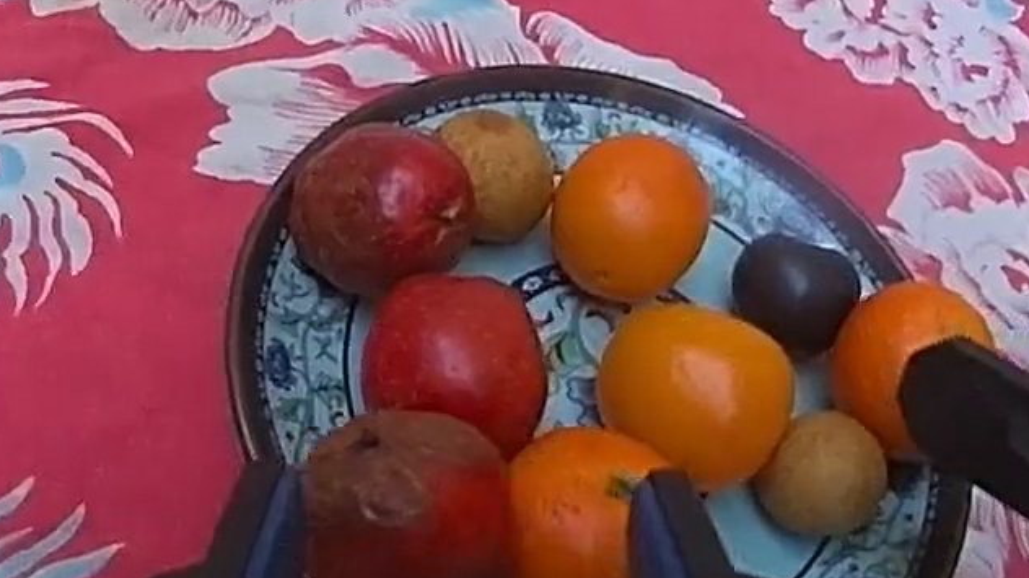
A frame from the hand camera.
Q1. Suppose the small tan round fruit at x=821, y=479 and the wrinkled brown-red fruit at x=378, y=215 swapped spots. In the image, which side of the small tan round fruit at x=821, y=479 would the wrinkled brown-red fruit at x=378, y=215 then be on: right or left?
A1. right

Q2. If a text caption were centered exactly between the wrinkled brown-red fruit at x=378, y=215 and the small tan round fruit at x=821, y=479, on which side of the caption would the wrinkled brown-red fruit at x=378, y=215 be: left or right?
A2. left

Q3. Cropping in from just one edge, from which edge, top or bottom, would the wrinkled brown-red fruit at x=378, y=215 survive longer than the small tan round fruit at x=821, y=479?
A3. bottom

